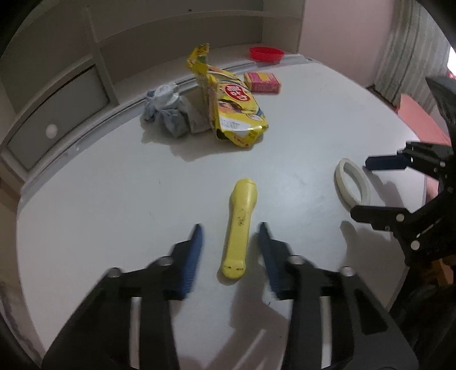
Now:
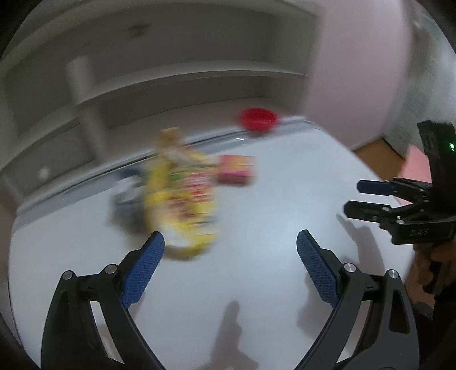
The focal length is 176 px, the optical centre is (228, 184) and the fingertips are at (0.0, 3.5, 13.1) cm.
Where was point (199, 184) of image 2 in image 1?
[236, 90]
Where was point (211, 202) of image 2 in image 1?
[253, 102]
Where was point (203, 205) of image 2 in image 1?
[246, 103]
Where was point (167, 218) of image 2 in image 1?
[221, 109]
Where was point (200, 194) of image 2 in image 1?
[240, 96]
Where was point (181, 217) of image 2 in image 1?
[233, 109]
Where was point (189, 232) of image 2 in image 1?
[244, 118]
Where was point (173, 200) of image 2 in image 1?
[221, 100]
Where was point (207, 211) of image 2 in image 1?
[254, 107]
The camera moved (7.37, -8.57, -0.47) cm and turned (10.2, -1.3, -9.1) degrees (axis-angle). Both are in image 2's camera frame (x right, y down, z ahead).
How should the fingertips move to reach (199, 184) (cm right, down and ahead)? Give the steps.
In image 1: (236, 90)
Lens distortion: too large to triangulate
Depth ≈ 23.8 cm
Right of the camera = (x - centre x) * depth / focal length = (199 - 228) * 23.8 / 176 = -3.9 cm
Down from the camera = (y - centre y) * depth / focal length = (184 - 184) * 23.8 / 176 = 0.0 cm
From the fingertips = (right, down, depth) - fingertips = (-3.9, 0.0, 23.8) - (0.0, 3.5, 13.1) = (-3.9, -3.5, 10.7) cm
If I closed now, would that point be between the fingertips? no
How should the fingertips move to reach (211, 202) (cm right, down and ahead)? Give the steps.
In image 1: (253, 102)
Lens distortion: too large to triangulate
Depth ≈ 22.6 cm
Right of the camera = (x - centre x) * depth / focal length = (211 - 228) * 22.6 / 176 = -2.2 cm
Down from the camera = (y - centre y) * depth / focal length = (202 - 184) * 22.6 / 176 = 2.3 cm
From the fingertips = (right, down, depth) - fingertips = (-2.2, 2.3, 22.6) - (0.0, 3.5, 13.1) = (-2.2, -1.2, 9.5) cm
If I closed now, would that point be between the fingertips? no
